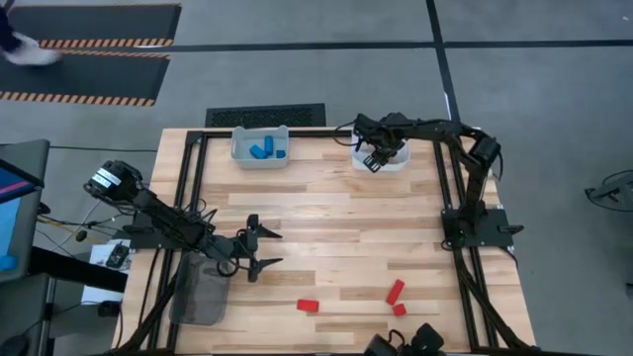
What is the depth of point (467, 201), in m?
0.872
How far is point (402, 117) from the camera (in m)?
0.855
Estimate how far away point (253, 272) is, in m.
0.838
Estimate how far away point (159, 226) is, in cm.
87.5
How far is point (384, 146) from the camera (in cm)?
92.6
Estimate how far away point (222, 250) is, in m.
0.771
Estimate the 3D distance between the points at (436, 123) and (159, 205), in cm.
68.8
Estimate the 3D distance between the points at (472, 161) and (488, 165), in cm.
3.3
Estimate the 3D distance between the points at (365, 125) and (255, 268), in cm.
51.7
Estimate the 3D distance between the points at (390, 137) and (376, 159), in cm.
17.1
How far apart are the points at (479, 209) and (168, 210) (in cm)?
82.5
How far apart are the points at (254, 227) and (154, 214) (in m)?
0.280
